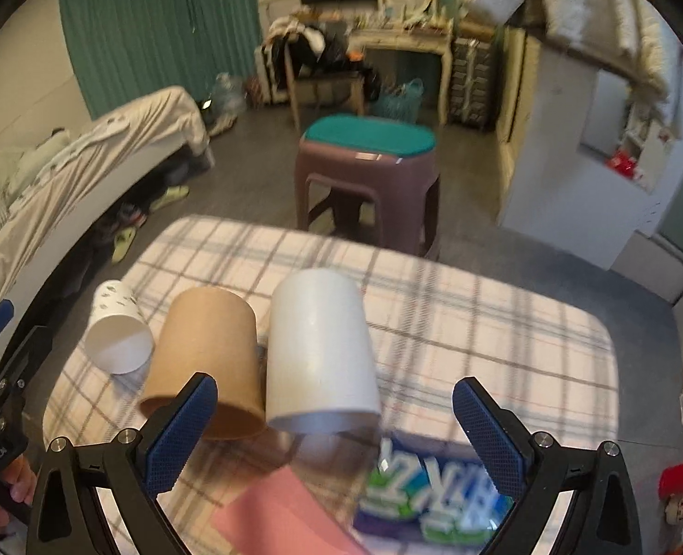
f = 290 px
How far is the spot at pixel (314, 226) from me, looking through this camera?
a: 0.499 meters b: 1.072 meters c: 0.232 meters
Answer: b
How far is the spot at pixel (147, 235) from me, looking through this camera?
a: 5.375 meters b: 2.543 meters c: 11.363 meters d: 1.203 meters
Answer: d
Calculate the distance from the spot at pixel (148, 177) to the spot at pixel (209, 316).
a: 1.914 meters b: 0.457 meters c: 0.935 meters d: 3.916 meters
Answer: a
Distance of the spot at pixel (209, 316) from the lens?
a: 0.336 meters b: 0.088 meters c: 0.172 meters
Answer: c
Find the distance between the spot at pixel (334, 221) and the spot at pixel (455, 491).
a: 1.009 meters b: 1.936 meters c: 0.525 meters d: 3.717 meters
Answer: a
Please report the distance between the lens and the spot at pixel (148, 177).
a: 3.096 meters b: 1.498 meters
Answer: b
